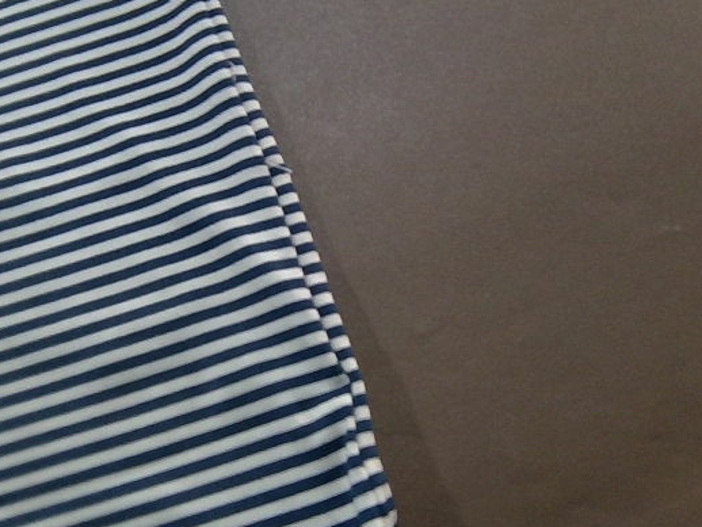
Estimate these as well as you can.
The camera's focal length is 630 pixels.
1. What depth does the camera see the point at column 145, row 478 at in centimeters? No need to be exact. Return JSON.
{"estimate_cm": 16}
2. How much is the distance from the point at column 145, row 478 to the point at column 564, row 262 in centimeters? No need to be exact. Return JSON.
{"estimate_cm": 13}
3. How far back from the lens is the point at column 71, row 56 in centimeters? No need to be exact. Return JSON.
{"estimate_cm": 19}
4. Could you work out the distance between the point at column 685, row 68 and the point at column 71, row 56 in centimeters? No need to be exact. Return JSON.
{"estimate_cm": 19}
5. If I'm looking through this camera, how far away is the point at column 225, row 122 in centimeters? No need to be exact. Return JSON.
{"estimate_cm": 18}
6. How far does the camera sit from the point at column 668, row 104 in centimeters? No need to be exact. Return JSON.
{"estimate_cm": 18}
